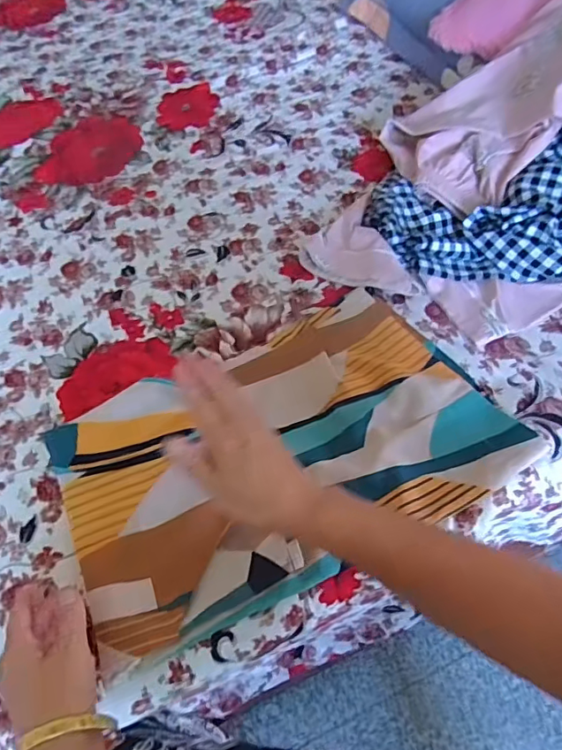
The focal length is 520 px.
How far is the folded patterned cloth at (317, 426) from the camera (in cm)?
48.7
